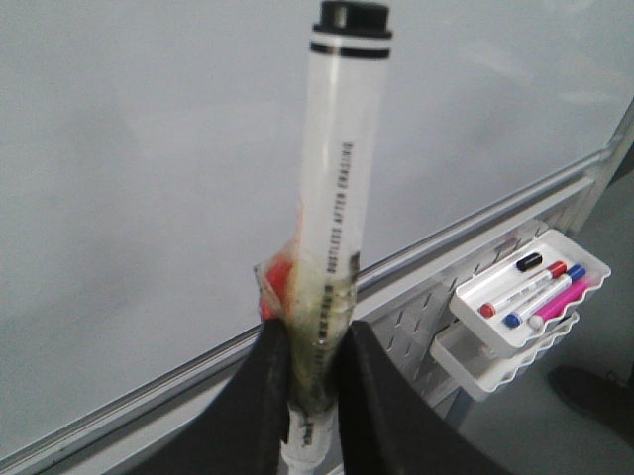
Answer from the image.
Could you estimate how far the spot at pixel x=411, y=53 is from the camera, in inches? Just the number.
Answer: 10
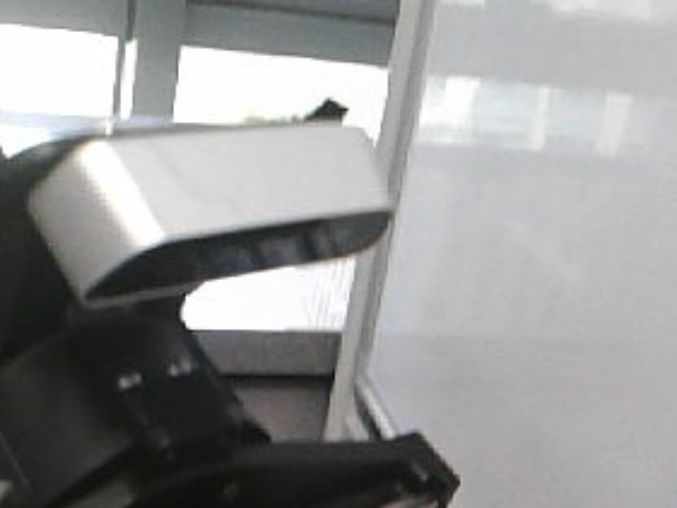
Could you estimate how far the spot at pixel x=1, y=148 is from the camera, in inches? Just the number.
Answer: 12
